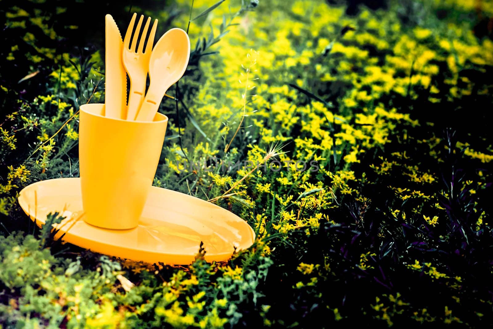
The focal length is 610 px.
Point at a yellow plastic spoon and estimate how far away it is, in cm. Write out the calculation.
Location: (165, 69)
Endpoints: (143, 121), (181, 29)
Size in pixels = sqrt((181 - 143)^2 + (121 - 29)^2) = 100 px
Physical size: about 9.3 cm
Distance = focal length * physical size / size in pixels = 610 * 9.3 / 100 = 56.7 cm
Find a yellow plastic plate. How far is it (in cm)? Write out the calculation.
Location: (152, 231)
Endpoints: (21, 205), (251, 241)
Size in pixels = sqrt((251 - 21)^2 + (241 - 205)^2) = 233 px
Physical size: about 22.2 cm
Distance = focal length * physical size / size in pixels = 610 * 22.2 / 233 = 58.1 cm
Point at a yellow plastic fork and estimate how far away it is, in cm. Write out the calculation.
Location: (137, 62)
Endpoints: (132, 120), (141, 15)
Size in pixels = sqrt((141 - 132)^2 + (120 - 15)^2) = 105 px
Physical size: about 10.0 cm
Distance = focal length * physical size / size in pixels = 610 * 10.0 / 105 = 58.1 cm
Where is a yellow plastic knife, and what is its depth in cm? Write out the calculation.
Location: (114, 73)
Endpoints: (110, 14), (118, 118)
Size in pixels = sqrt((118 - 110)^2 + (118 - 14)^2) = 104 px
Physical size: about 9.7 cm
Distance = focal length * physical size / size in pixels = 610 * 9.7 / 104 = 56.9 cm
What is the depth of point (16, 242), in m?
0.531
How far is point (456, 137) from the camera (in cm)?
70.0
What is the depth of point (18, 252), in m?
0.516
